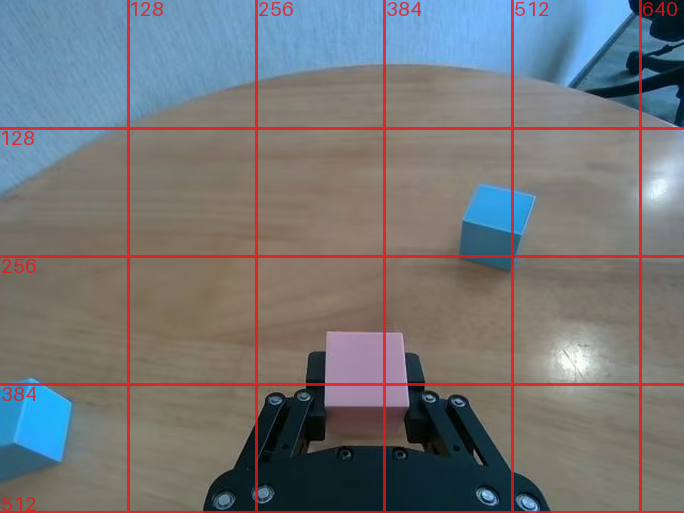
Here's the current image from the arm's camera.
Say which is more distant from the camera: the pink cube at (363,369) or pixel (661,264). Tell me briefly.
Pixel (661,264) is further.
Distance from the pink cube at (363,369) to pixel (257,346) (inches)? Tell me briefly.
Estimated: 3.4 inches.
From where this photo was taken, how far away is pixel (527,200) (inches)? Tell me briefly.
Looks like 8.6 inches.
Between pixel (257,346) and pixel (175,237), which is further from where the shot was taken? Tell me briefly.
Pixel (175,237) is more distant.
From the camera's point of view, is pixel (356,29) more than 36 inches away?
no
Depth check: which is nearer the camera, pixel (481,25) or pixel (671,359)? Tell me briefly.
Closer: pixel (671,359)
